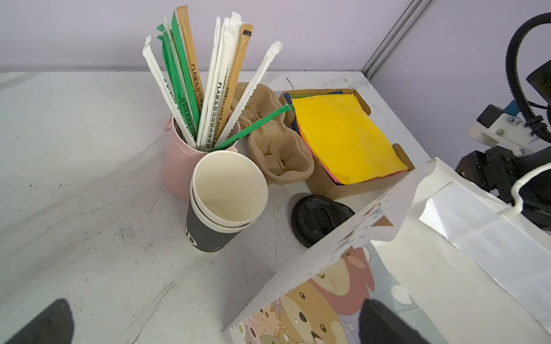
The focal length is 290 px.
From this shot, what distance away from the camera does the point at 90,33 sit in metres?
0.445

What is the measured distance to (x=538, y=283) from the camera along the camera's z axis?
0.794 ft

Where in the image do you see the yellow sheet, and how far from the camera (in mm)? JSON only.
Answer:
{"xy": [344, 137], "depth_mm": 582}

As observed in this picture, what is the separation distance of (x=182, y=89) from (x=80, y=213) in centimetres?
20.6

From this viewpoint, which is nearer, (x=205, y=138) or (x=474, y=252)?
(x=474, y=252)

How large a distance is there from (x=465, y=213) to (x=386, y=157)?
37.4 cm

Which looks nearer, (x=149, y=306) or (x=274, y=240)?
(x=149, y=306)

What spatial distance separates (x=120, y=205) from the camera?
14.64 inches

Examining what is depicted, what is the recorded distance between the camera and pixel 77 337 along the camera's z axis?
0.926ft

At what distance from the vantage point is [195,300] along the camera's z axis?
356 millimetres

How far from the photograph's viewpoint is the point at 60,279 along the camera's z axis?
298 millimetres

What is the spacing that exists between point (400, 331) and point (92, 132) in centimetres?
46.5

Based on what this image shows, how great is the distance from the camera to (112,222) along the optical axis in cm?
35.6

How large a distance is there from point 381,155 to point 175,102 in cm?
41.5

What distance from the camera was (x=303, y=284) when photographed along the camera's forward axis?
0.202m

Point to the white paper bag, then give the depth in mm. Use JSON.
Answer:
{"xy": [481, 278], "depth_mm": 263}

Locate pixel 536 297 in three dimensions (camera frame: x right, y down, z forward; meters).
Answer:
(0.179, 0.081, 0.247)

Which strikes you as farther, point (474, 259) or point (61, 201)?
point (61, 201)

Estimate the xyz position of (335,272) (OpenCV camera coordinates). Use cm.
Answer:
(3.2, 5.3, 17.6)
